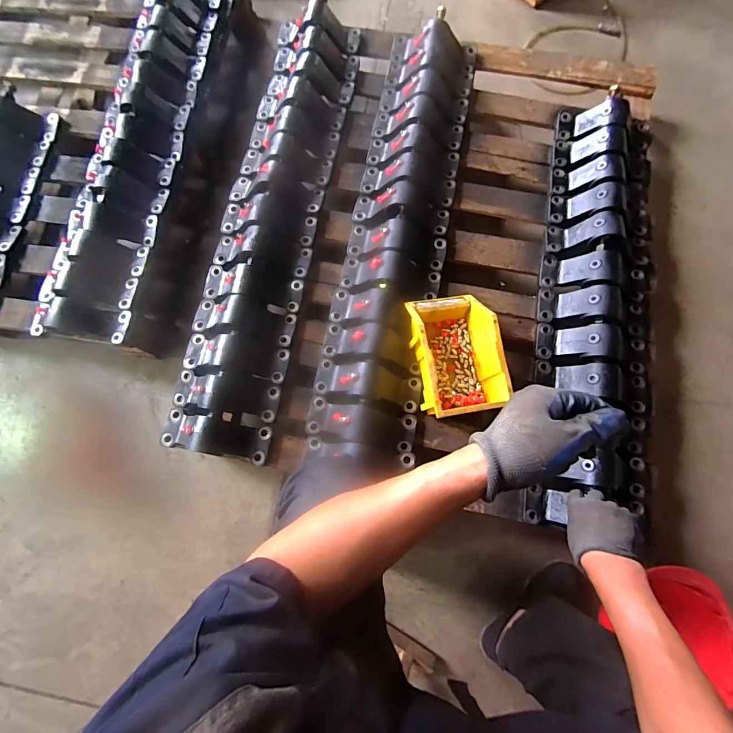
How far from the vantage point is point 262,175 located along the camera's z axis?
0.85 metres

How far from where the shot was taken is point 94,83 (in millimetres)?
1069

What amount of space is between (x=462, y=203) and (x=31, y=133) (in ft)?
3.91

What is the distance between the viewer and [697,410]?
86.8cm

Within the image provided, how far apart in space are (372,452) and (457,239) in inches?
20.92

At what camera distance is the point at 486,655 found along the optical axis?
0.75 meters

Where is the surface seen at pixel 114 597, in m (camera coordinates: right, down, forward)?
(-0.571, 0.523, 0.831)

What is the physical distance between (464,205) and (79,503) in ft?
3.77

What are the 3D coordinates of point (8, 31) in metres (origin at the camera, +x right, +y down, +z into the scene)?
(-1.074, -1.004, 1.098)

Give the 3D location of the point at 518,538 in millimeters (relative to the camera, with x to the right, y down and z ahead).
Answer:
(339, 384, 819)

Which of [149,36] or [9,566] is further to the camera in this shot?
[149,36]

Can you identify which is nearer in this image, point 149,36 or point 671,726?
point 671,726

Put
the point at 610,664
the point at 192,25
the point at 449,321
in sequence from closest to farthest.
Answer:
the point at 610,664 → the point at 449,321 → the point at 192,25

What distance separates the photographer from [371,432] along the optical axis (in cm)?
70.7

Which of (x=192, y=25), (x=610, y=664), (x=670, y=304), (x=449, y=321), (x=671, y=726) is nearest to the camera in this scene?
(x=671, y=726)

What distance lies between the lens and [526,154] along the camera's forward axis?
0.93 metres

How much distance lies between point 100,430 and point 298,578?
0.84 m

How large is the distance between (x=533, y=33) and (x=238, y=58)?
0.94 m

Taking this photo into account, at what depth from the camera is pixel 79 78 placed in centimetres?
106.3

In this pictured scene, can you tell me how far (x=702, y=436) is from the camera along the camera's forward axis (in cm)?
85.5

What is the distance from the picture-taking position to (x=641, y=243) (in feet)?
2.74

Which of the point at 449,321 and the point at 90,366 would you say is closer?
the point at 449,321

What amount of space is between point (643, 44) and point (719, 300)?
836mm
